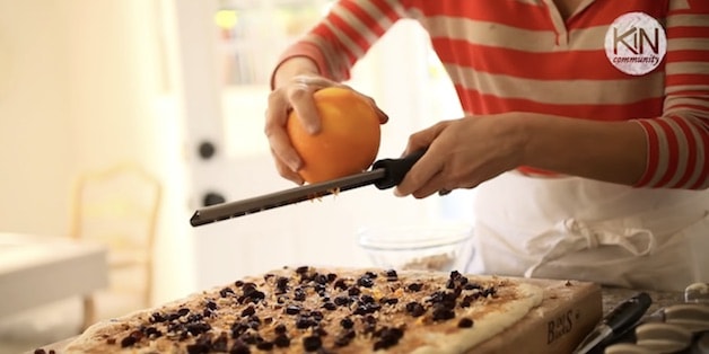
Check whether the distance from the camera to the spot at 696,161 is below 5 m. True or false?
true
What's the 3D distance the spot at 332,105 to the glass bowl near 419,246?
Around 0.51 m, point to point.
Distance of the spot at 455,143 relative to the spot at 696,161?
Estimated: 0.45 m.
